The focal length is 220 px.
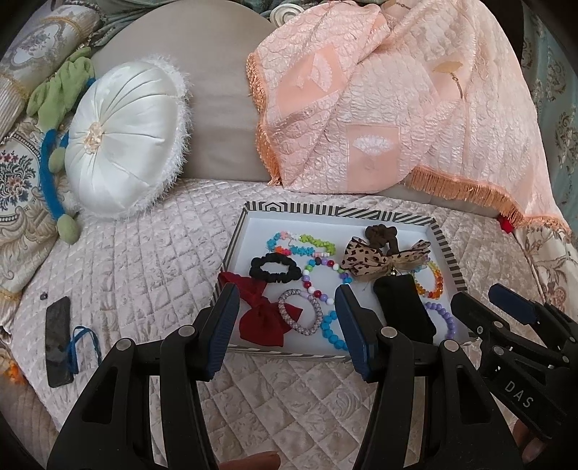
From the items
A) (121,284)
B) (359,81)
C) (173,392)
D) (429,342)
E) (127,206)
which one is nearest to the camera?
(173,392)

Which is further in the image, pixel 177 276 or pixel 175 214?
pixel 175 214

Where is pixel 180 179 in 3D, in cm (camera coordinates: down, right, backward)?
(-15.0, -27.2, -51.8)

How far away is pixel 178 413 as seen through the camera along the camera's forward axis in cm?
4.1

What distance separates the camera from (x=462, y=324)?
217 mm

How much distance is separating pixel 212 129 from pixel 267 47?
0.220m

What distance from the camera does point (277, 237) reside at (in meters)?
0.341

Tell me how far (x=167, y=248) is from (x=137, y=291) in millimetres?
92

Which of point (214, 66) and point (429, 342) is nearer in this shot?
point (429, 342)

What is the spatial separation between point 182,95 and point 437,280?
571 millimetres

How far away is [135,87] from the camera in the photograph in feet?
0.944

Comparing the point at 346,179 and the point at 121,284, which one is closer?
the point at 121,284

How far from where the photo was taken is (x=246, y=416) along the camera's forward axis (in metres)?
0.169

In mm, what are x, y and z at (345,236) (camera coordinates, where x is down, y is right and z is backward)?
(0, 94, -346)

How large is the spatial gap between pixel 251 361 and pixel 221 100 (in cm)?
47.7

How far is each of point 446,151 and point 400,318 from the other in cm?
33.5

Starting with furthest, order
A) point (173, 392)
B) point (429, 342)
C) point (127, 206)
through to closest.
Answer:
point (127, 206)
point (429, 342)
point (173, 392)

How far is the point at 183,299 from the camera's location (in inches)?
10.65

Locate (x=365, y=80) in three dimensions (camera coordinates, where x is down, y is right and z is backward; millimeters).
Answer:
(-295, 150, -326)

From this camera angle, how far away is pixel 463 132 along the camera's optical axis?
0.299 metres

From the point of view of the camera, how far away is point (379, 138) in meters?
0.354

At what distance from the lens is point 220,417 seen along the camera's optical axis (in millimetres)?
166

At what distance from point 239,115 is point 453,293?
20.13 inches
